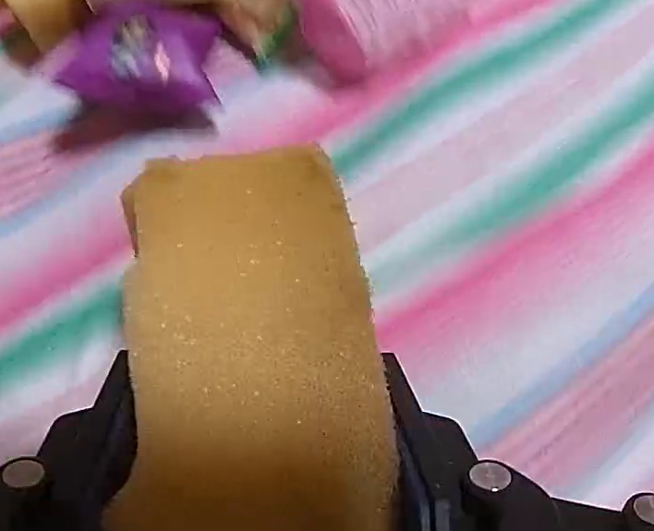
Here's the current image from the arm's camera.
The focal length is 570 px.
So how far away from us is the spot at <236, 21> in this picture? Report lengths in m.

0.20 m

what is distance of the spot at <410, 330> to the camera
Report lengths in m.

0.15 m

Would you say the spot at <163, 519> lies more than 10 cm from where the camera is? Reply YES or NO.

NO

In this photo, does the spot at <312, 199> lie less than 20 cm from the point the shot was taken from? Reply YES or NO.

YES

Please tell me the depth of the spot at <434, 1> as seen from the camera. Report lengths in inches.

7 in

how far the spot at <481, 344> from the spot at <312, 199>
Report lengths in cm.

7 cm

